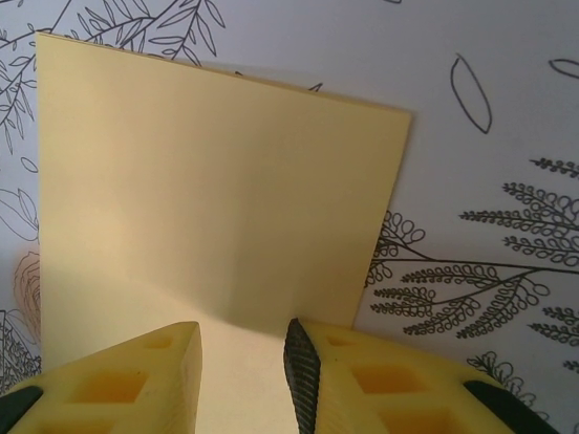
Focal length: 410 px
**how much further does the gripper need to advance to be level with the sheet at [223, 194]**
12 mm

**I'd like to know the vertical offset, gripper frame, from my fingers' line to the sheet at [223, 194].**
30 mm up

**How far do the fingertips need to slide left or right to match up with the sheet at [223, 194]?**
6 mm left

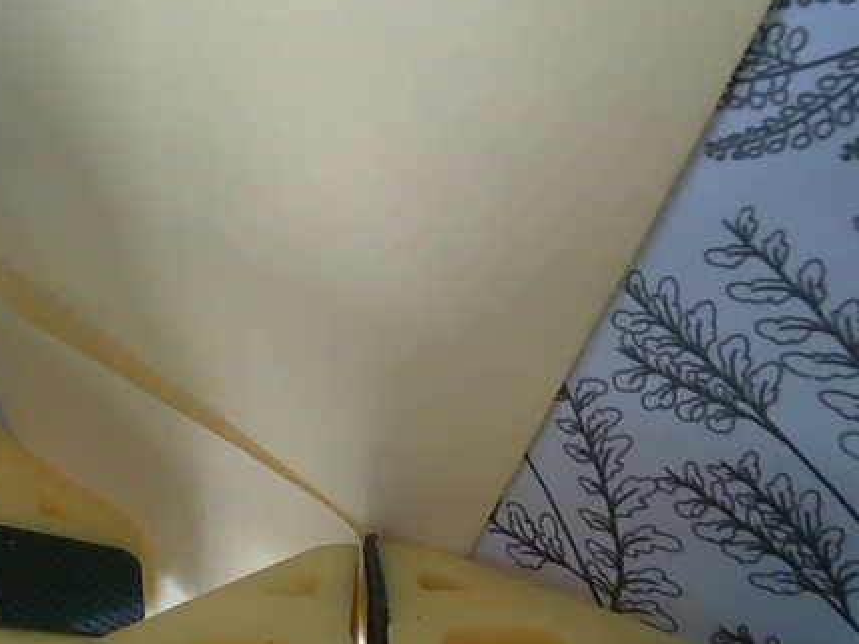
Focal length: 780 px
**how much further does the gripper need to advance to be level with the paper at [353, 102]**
9 mm

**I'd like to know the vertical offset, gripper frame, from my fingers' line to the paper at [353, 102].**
55 mm up

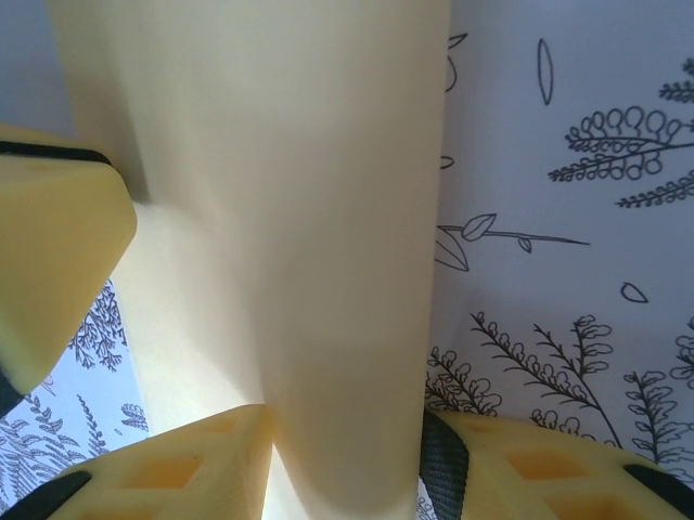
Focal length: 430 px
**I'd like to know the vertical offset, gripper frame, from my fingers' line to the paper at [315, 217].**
46 mm up

